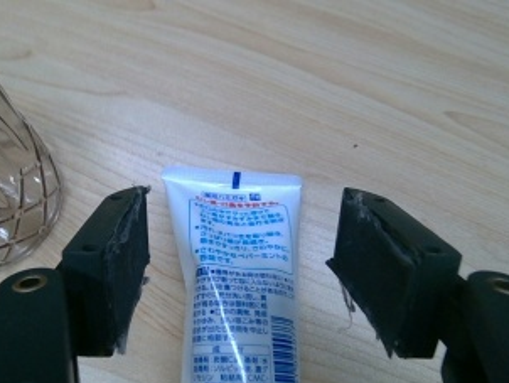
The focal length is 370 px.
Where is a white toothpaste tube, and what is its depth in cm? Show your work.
Location: (235, 210)
Opposite edges: (186, 285), (295, 285)
Span in pixels = 295 - 186 = 109 px
Physical span ≈ 4.2 cm
Depth = focal length · physical span / span in pixels = 370 · 4.2 / 109 = 14.3 cm
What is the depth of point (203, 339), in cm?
11.6
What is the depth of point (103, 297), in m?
0.071
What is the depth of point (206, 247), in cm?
13.1
